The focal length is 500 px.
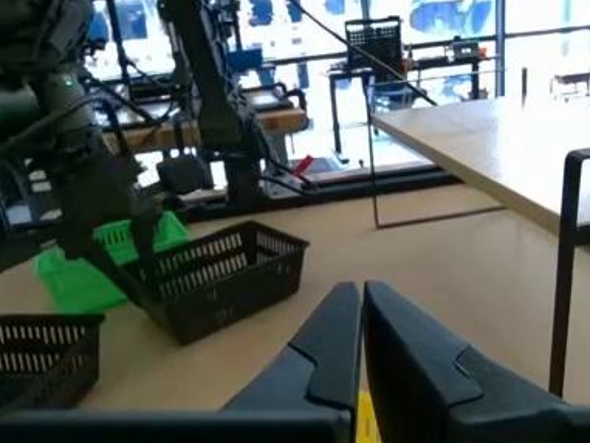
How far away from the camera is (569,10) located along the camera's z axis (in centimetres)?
283.1

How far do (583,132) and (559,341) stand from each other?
7.80 inches

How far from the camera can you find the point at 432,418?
64mm

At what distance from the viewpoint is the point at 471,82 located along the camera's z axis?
9.010 ft

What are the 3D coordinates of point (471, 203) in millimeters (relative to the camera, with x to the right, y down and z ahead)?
(235, -24, 661)

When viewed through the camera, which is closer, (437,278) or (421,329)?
(421,329)

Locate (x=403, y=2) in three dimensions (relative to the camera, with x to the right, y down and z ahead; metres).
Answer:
(0.598, -1.207, 2.772)

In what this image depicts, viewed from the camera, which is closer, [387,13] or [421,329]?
[421,329]

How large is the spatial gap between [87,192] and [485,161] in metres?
0.288

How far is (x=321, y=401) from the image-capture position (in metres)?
0.059

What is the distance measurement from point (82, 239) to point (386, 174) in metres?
0.492

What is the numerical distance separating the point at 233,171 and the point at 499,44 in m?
2.605

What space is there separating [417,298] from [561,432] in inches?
17.00

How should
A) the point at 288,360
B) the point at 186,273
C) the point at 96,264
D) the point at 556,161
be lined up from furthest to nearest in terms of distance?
the point at 186,273
the point at 96,264
the point at 556,161
the point at 288,360

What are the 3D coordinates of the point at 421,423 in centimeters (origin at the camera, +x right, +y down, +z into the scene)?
(1.7, 2.7, 6.7)

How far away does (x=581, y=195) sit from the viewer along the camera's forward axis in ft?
0.771

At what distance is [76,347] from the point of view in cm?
36.0

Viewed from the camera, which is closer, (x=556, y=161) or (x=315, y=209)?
(x=556, y=161)

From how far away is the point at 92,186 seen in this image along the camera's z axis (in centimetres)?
38.7

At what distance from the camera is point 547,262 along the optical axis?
0.482 meters

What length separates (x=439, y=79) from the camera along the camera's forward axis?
2760 millimetres

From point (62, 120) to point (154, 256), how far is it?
151mm

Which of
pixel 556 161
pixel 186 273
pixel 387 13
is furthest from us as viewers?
pixel 387 13
